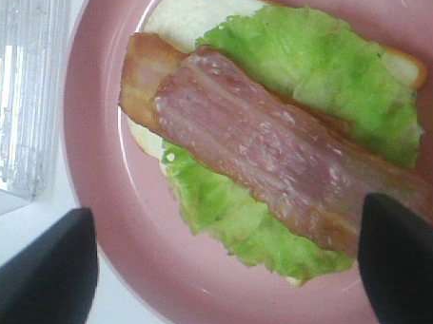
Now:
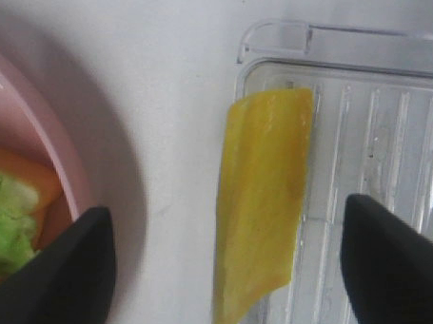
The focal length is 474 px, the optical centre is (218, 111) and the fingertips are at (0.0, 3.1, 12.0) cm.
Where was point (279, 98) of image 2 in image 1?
out of view
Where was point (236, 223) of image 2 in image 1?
out of view
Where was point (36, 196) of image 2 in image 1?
[416, 70]
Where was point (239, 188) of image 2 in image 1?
out of view
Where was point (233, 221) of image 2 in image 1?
out of view
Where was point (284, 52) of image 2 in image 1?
out of view
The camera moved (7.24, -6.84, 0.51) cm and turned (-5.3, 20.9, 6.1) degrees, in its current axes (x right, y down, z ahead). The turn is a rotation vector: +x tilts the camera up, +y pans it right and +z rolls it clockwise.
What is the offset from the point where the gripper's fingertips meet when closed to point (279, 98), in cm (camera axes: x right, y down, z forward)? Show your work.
Same point in image 1: out of view, so can't triangulate
Depth ≈ 16.4 cm
Right of the camera = (x - centre x) × depth / focal length = (279 - 218) × 16.4 / 474 = 2.1 cm
Down from the camera = (y - centre y) × depth / focal length = (98 - 111) × 16.4 / 474 = -0.4 cm
Offset = (right, down, depth) - fingertips = (2.1, -0.4, 16.4) - (0.0, 3.1, 12.0) = (2.1, -3.5, 4.4) cm
Would the fingertips close on that exact spot? no
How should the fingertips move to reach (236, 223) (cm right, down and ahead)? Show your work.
Same point in image 1: out of view, so can't triangulate
Depth ≈ 14.3 cm
Right of the camera = (x - centre x) × depth / focal length = (236 - 218) × 14.3 / 474 = 0.5 cm
Down from the camera = (y - centre y) × depth / focal length = (223 - 111) × 14.3 / 474 = 3.4 cm
Offset = (right, down, depth) - fingertips = (0.5, 3.4, 14.3) - (0.0, 3.1, 12.0) = (0.5, 0.3, 2.3) cm
Would the fingertips close on that exact spot? no
